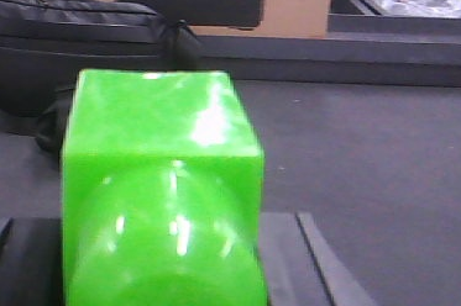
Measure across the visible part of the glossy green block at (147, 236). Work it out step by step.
True size ≈ 2.8 cm
Edge pixels: (61, 236), (257, 237)
Apparent size = √((257 − 61)² + (237 − 236)²) = 196 px
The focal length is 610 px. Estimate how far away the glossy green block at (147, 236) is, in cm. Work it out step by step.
Depth = focal length × true size ÷ apparent size = 610 × 2.8 ÷ 196 = 8.7 cm
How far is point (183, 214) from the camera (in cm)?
7.9
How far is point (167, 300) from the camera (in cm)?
7.6
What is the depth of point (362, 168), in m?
0.75
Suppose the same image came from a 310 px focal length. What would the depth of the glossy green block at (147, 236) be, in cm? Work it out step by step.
Depth = focal length × true size ÷ apparent size = 310 × 2.8 ÷ 196 = 4.4 cm
